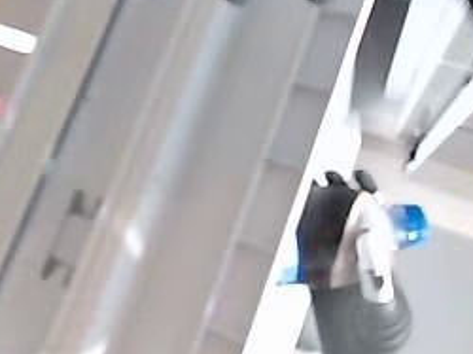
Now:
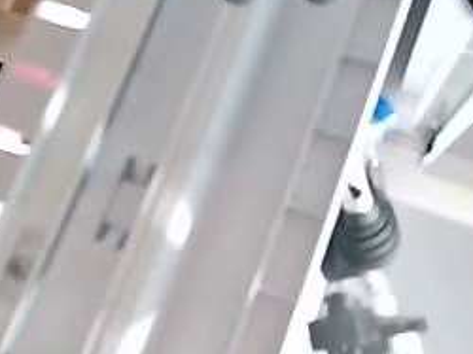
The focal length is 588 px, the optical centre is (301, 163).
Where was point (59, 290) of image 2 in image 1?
[3, 330]
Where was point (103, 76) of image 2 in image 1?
[49, 104]
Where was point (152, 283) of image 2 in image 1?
[98, 322]
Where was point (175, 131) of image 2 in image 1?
[123, 162]
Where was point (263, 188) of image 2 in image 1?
[216, 220]
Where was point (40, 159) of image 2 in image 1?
out of view
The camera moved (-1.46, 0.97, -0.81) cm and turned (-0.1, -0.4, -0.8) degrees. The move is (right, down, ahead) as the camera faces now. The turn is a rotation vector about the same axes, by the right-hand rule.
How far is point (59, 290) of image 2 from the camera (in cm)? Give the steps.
Match in image 1: (3, 330)
Lens distortion: small
Corrected for the turn = (3, 330) rotated by (0.1, 0.4, 0.8) degrees = (6, 324)
Shift in x = 6 - 59 = -53 px
Pixels from centre = 6 - 301 = -295 px
Depth = (focal length × move right - pixels from centre × move ahead) / shift = (588 × (-1.46) - (-295) × (-0.81)) / (-53) = (-858.48 - 238.95) / (-53) = -1097.43 / (-53) = 20.7 cm
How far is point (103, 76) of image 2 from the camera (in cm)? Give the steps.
Match in image 1: (49, 104)
Lens distortion: small
Corrected for the turn = (49, 104) rotated by (0.1, 0.4, 0.8) degrees = (55, 100)
Shift in x = 55 - 103 = -48 px
Pixels from centre = 55 - 301 = -246 px
Depth = (focal length × move right - pixels from centre × move ahead) / shift = (588 × (-1.46) - (-246) × (-0.81)) / (-48) = (-858.48 - 199.26) / (-48) = -1057.74 / (-48) = 22.0 cm
